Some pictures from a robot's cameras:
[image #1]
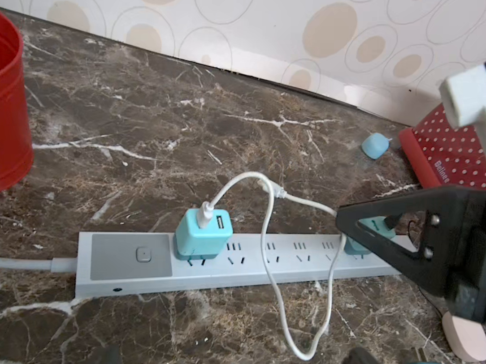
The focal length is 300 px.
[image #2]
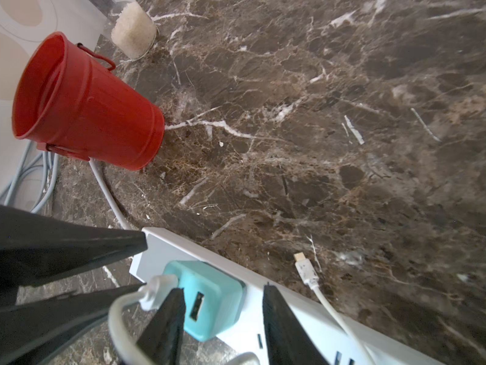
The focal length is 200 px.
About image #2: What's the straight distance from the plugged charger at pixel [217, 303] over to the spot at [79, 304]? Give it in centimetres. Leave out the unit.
6.2
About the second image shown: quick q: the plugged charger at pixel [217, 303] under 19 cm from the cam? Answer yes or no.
yes
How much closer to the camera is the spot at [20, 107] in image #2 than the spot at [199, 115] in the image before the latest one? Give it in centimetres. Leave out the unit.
26.3
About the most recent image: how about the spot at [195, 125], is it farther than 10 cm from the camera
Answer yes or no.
yes
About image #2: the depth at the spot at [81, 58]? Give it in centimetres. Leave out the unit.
16.7
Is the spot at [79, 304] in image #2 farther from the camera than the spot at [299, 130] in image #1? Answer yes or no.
no
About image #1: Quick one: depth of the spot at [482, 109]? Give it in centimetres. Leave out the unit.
19.0
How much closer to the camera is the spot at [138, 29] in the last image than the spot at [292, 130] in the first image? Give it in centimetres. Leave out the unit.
24.9
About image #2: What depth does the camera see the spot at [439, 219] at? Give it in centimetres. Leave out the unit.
14.1
